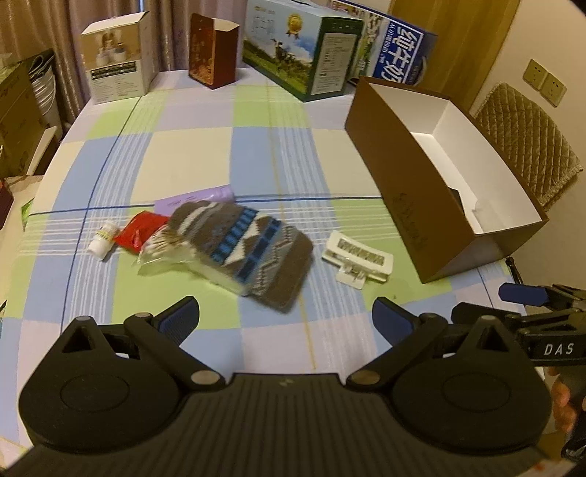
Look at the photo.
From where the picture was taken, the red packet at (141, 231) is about 28.9 centimetres away.
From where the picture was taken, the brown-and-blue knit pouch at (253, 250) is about 26.6 centimetres away.
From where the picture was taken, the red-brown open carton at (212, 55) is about 46.0 centimetres away.
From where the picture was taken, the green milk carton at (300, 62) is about 48.4 centimetres away.
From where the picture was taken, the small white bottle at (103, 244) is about 27.9 centimetres away.
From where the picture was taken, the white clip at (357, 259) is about 31.1 centimetres away.
